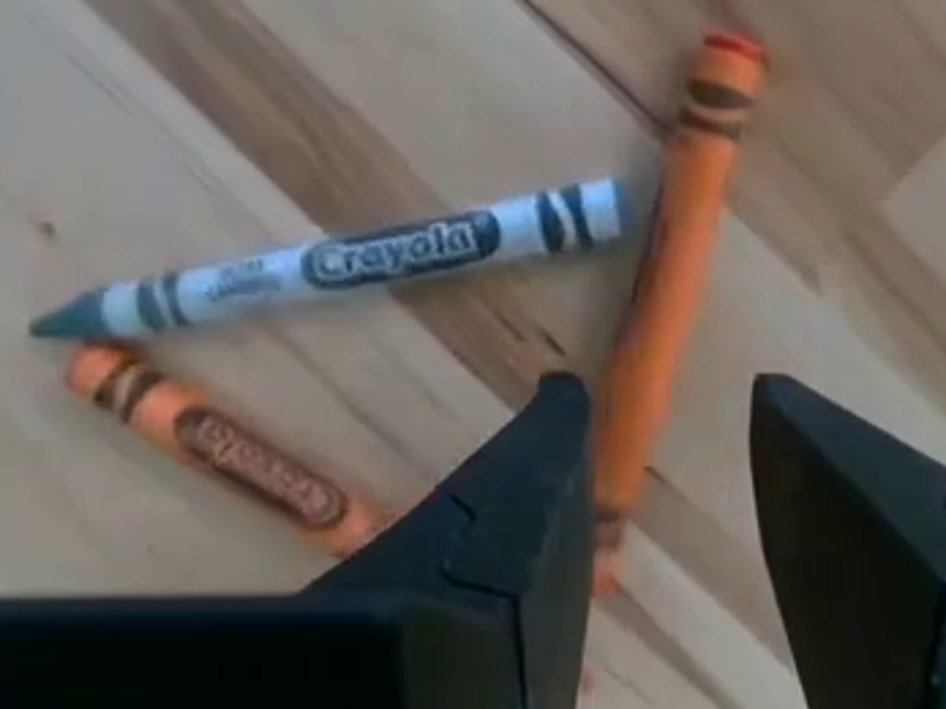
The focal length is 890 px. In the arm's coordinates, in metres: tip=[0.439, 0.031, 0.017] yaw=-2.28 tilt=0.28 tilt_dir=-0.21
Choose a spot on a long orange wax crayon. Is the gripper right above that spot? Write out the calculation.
Long orange wax crayon: pixel (672, 260)
Going straight down, the gripper lands at: (690, 373)
Error right in the image ≈ -0.002 m
Error up in the image ≈ 0.016 m
Image right, in the arm's axes = (cos(yaw), sin(yaw)) = (cos(-2.28), sin(-2.28)) = (-0.651, -0.759)
Image up, in the arm's axes = (-sin(yaw), cos(yaw)) = (0.759, -0.651)
Move = error right × image right + error up × image up = -0.002 × (-0.651, -0.759) + 0.016 × (0.759, -0.651) = (0.013, -0.009) m
Target = tip + move = (0.439, 0.031) + (0.013, -0.009) = (0.452, 0.022) m
Length of the move = √(0.013² + (-0.009)²) = 0.016 m
Lined up (within 0.02 m)? 0.016 < 0.02, so yes
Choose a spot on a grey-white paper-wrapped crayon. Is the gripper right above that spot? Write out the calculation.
Grey-white paper-wrapped crayon: pixel (353, 260)
Going straight down, the gripper lands at: (690, 373)
Error right in the image ≈ -0.047 m
Error up in the image ≈ 0.016 m
Image right, in the arm's axes = (cos(yaw), sin(yaw)) = (cos(-2.28), sin(-2.28)) = (-0.651, -0.759)
Image up, in the arm's axes = (-sin(yaw), cos(yaw)) = (0.759, -0.651)
Move = error right × image right + error up × image up = -0.047 × (-0.651, -0.759) + 0.016 × (0.759, -0.651) = (0.043, 0.025) m
Target = tip + move = (0.439, 0.031) + (0.043, 0.025) = (0.482, 0.056) m
Length of the move = √(0.043² + 0.025²) = 0.050 m
Lined up (within 0.02 m)? 0.050 ≥ 0.02, so no
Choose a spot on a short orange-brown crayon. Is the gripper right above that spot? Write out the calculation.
Short orange-brown crayon: pixel (216, 440)
Going straight down, the gripper lands at: (690, 373)
Error right in the image ≈ -0.070 m
Error up in the image ≈ -0.012 m
Image right, in the arm's axes = (cos(yaw), sin(yaw)) = (cos(-2.28), sin(-2.28)) = (-0.651, -0.759)
Image up, in the arm's axes = (-sin(yaw), cos(yaw)) = (0.759, -0.651)
Move = error right × image right + error up × image up = -0.070 × (-0.651, -0.759) + (-0.012) × (0.759, -0.651) = (0.036, 0.061) m
Target = tip + move = (0.439, 0.031) + (0.036, 0.061) = (0.475, 0.092) m
Length of the move = √(0.036² + 0.061²) = 0.071 m
Lined up (within 0.02 m)? 0.071 ≥ 0.02, so no
